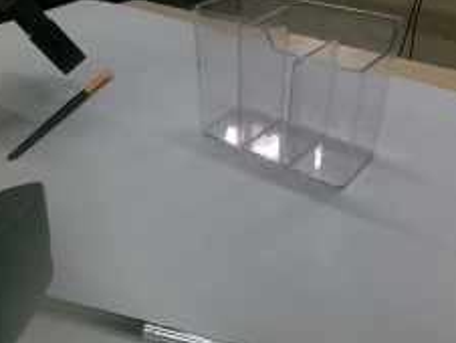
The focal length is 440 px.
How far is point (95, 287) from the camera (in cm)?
23.2
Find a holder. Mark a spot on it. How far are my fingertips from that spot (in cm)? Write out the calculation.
Where the fingertips would meet: at (253, 194), depth ≈ 11.2 cm
Holder: at (295, 55), depth ≈ 26.1 cm
Forward = object depth − fingertip depth = 26.1 − 11.2 = 14.9 cm
Right of the fingertips ≈ 3.7 cm
Down from the fingertips ≈ -7.4 cm
Distance = √(forward² + right² + down²) = √(14.9² + 3.7² + (-7.4)²) = 17.0 cm
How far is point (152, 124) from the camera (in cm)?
36.9
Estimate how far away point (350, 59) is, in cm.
29.9
